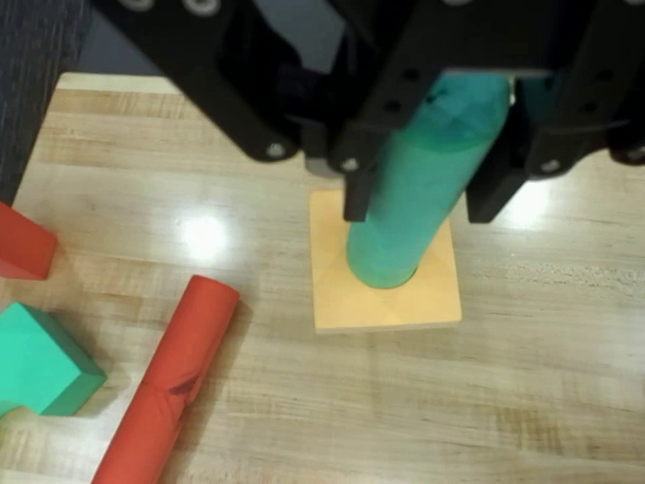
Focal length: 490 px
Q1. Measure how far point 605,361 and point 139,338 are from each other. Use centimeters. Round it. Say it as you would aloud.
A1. twenty-six centimetres

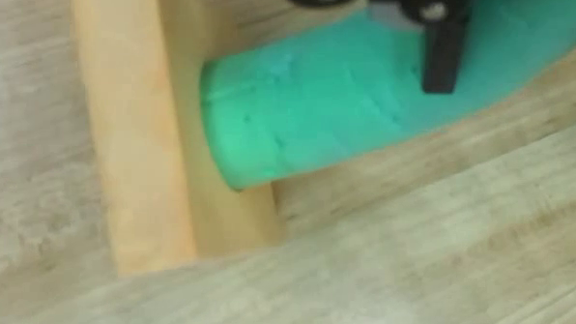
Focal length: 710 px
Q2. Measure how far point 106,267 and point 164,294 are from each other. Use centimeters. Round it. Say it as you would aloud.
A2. two centimetres

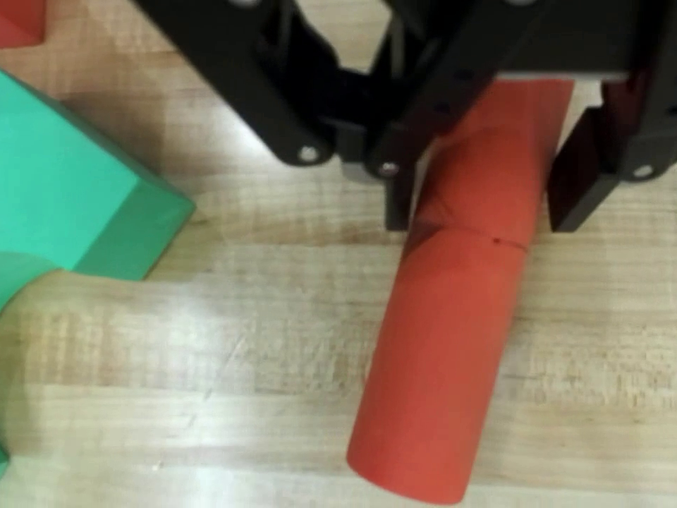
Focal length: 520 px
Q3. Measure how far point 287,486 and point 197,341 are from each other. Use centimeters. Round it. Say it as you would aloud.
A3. six centimetres

